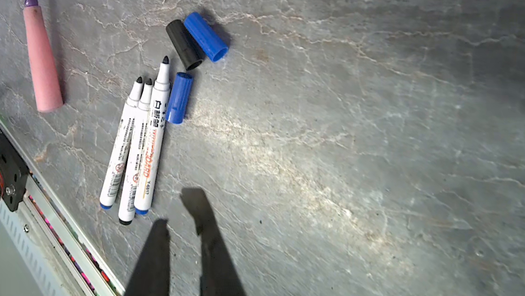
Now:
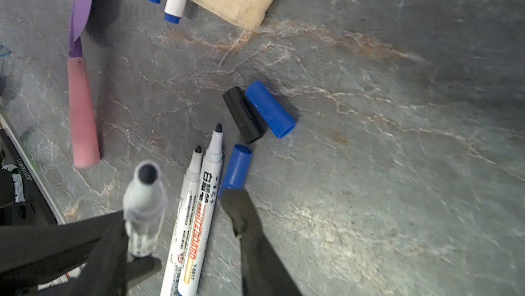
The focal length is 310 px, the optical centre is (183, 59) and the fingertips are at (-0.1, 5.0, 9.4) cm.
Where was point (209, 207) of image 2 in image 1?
[159, 131]
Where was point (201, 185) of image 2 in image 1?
[152, 112]
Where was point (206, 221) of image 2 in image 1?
[157, 143]
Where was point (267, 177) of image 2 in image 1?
[206, 98]
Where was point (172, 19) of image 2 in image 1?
out of view
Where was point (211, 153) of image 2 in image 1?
[159, 83]
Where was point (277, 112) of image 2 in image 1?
[212, 39]
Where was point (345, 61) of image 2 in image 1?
out of view
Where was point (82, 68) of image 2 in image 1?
[38, 17]
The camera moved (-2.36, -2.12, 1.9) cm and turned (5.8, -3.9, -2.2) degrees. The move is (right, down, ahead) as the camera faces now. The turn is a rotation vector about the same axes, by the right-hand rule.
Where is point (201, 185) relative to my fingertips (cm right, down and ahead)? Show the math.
In image 1: (152, 112)
Lens distortion: small, but non-square pixels can throw off triangulation
Estimated depth ~ 21.6 cm
Right of the camera ~ 1.3 cm
Down from the camera ~ 8.2 cm
Offset = (right, down, depth) - fingertips = (1.3, 8.2, 21.6) - (-0.1, 5.0, 9.4) = (1.4, 3.2, 12.2) cm
Is that point where the fingertips would close? no
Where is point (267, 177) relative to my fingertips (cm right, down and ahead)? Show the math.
In image 1: (206, 98)
Lens distortion: small, but non-square pixels can throw off triangulation
Estimated depth ~ 19.8 cm
Right of the camera ~ 5.4 cm
Down from the camera ~ 7.1 cm
Offset = (right, down, depth) - fingertips = (5.4, 7.1, 19.8) - (-0.1, 5.0, 9.4) = (5.5, 2.1, 10.4) cm
Is that point where the fingertips would close? no
